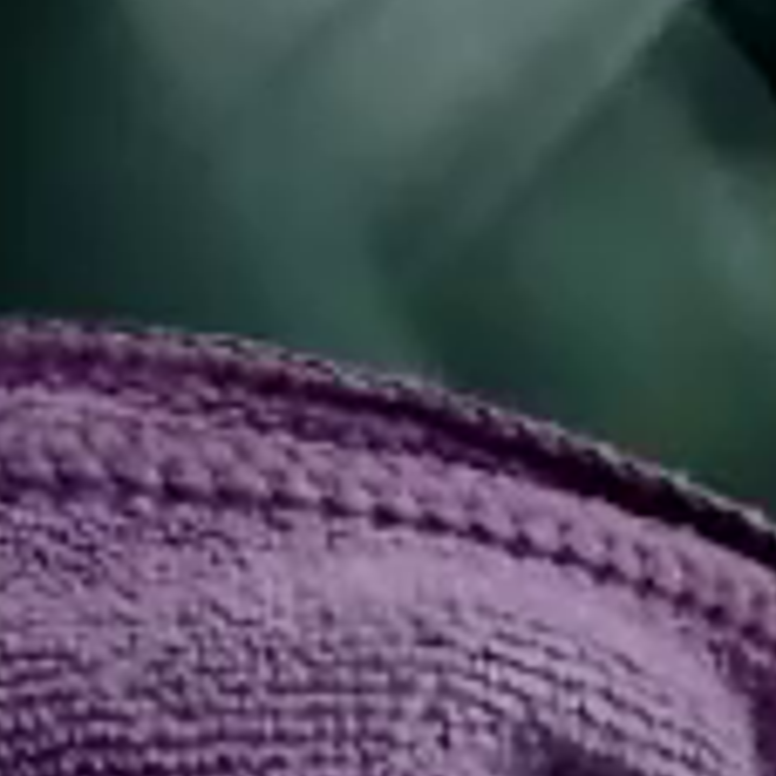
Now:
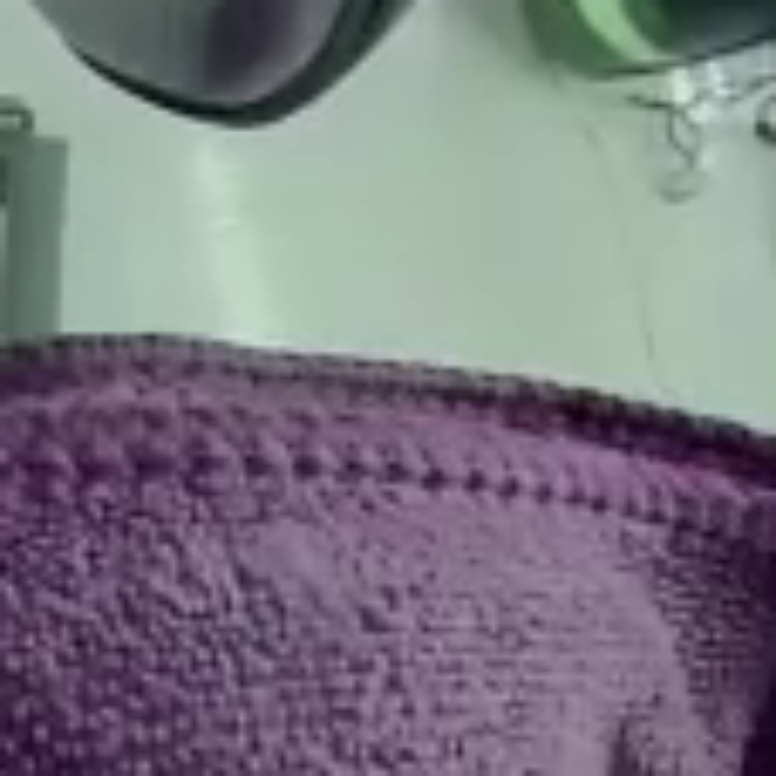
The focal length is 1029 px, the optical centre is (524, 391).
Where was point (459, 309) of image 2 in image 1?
hidden
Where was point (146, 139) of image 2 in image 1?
out of view
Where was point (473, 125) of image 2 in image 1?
out of view
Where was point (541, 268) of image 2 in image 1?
hidden
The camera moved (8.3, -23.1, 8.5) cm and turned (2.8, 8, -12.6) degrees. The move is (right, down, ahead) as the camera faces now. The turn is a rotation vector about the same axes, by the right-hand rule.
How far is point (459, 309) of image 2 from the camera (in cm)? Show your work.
Same point in image 1: hidden, so can't triangulate
Depth by eye ≈ 90.6 cm
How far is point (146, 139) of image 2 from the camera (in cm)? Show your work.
Same point in image 1: out of view, so can't triangulate
Depth by eye ≈ 71.2 cm
